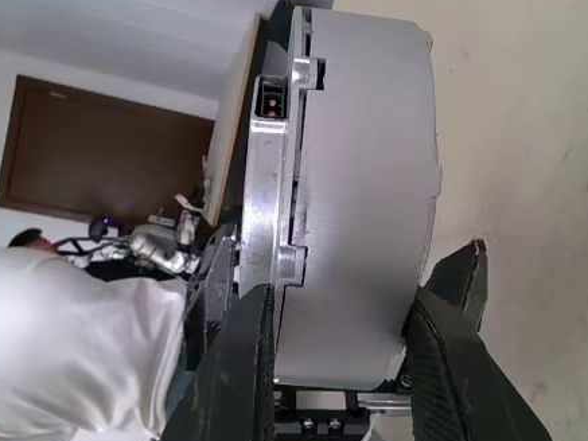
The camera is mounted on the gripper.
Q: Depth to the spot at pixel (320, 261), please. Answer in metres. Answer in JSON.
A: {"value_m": 0.095}
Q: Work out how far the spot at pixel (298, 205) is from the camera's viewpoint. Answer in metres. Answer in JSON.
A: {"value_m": 0.094}
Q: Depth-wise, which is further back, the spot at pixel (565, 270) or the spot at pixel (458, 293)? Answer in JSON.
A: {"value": "spot at pixel (565, 270)"}
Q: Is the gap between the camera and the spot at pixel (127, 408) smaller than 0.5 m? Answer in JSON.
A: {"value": false}
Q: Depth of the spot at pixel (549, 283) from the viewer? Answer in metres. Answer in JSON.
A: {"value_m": 0.209}
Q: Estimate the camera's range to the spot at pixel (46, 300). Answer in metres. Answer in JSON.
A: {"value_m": 1.080}
